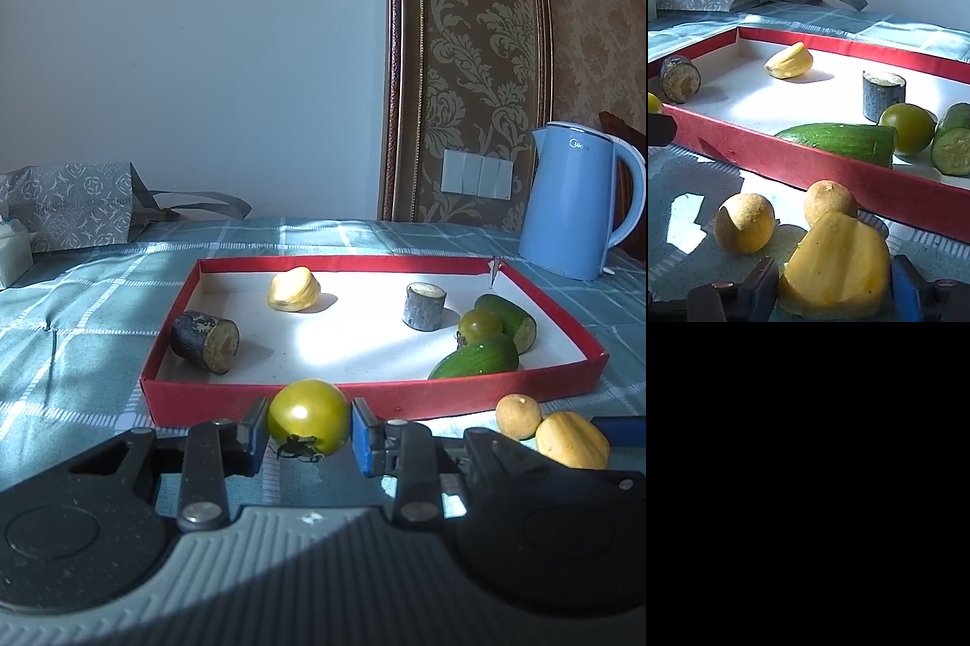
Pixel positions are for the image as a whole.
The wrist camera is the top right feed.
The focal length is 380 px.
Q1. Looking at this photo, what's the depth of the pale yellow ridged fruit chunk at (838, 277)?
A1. 5 inches.

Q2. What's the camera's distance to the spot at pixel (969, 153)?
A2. 9 inches.

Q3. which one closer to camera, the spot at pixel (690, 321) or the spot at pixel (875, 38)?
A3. The spot at pixel (690, 321).

